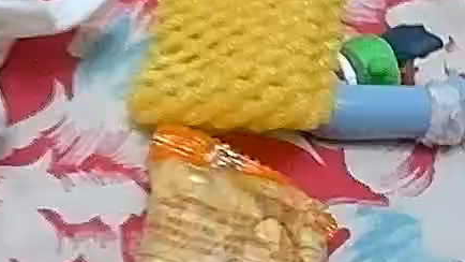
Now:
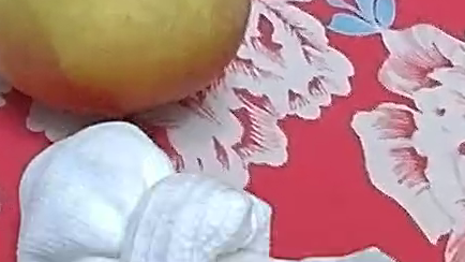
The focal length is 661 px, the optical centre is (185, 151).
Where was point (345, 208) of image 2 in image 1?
out of view
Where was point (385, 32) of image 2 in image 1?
out of view
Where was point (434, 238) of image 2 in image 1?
hidden
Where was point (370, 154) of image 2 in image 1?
out of view
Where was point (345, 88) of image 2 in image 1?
out of view
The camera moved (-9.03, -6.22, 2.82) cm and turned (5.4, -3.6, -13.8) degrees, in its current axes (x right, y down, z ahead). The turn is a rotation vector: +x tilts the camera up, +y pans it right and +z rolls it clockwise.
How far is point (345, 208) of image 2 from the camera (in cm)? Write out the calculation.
Same point in image 1: out of view, so can't triangulate
Depth ≈ 19.2 cm
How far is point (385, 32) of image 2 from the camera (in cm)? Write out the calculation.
Same point in image 1: out of view, so can't triangulate
Depth ≈ 25.5 cm
